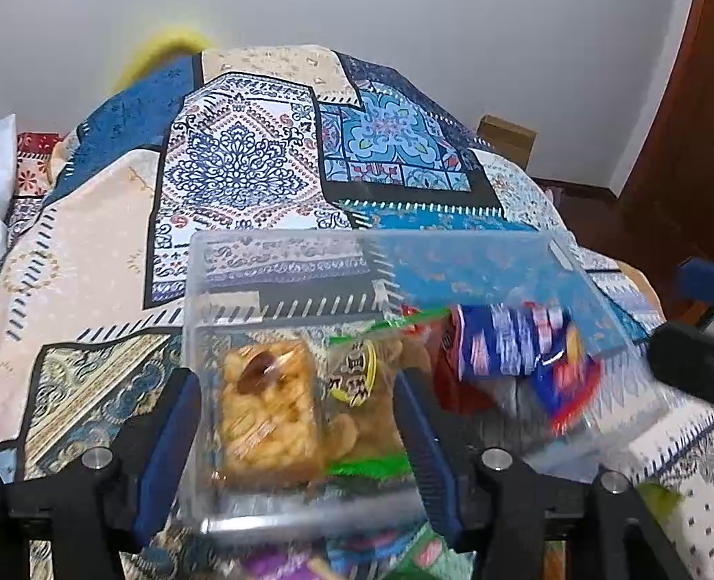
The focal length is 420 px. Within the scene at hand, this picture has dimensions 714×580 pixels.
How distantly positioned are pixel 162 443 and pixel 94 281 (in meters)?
0.255

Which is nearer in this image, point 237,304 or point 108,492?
point 108,492

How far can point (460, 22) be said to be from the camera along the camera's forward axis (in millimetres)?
1215

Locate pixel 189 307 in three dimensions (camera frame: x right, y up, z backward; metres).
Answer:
(-0.077, -0.009, -0.184)

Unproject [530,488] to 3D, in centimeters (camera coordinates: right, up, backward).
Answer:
(3.5, -3.9, -7.2)

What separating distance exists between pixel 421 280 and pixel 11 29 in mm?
1432

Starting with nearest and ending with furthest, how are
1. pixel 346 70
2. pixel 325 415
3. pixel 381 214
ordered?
pixel 325 415
pixel 381 214
pixel 346 70

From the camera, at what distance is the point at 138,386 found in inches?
8.76

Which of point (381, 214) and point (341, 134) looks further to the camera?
point (341, 134)

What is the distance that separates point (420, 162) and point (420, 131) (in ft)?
0.209

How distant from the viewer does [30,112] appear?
39.38 inches

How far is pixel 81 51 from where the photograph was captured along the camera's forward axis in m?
0.939

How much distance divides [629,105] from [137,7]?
84.14 inches

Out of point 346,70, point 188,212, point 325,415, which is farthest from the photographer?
point 346,70

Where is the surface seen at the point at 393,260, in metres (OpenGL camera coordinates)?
(0.029, 0.023, -0.336)

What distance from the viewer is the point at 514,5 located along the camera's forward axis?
3.895 ft

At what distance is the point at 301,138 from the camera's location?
1.472 ft

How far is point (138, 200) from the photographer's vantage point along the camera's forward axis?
343mm

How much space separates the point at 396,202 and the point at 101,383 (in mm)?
348

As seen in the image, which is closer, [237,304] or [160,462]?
[160,462]

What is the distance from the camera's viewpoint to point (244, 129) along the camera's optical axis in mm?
421

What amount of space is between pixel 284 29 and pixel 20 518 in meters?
1.367

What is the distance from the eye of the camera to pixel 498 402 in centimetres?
20.6
